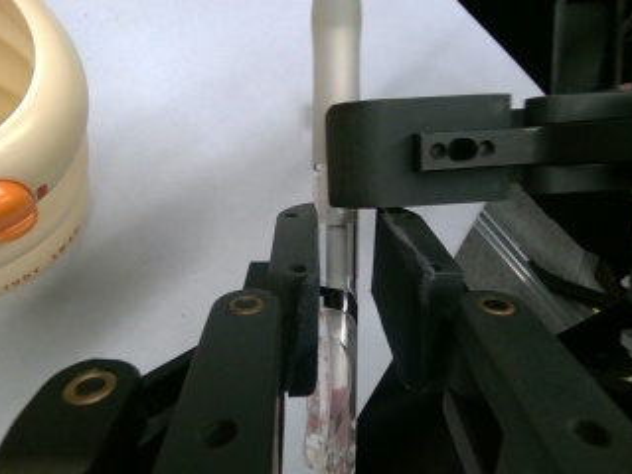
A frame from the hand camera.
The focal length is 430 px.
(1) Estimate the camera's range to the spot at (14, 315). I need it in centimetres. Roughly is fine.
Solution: 18
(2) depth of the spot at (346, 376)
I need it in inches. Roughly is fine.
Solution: 4
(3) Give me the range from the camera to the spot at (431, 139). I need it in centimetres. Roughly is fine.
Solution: 9
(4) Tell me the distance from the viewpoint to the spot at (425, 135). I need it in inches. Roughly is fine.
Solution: 4
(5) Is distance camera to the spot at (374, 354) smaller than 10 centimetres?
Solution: no
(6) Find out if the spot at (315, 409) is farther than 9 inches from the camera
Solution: no
